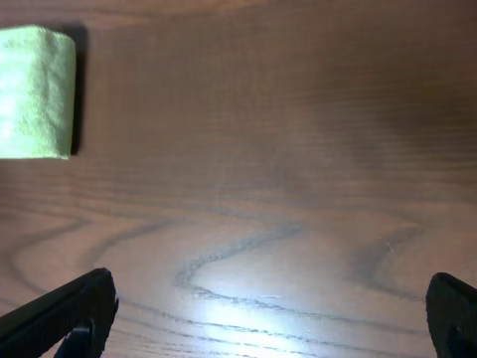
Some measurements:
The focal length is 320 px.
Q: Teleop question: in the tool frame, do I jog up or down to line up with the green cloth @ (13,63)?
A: up
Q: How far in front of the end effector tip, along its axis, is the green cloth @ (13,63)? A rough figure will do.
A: 21 centimetres
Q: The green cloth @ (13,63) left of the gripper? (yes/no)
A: yes
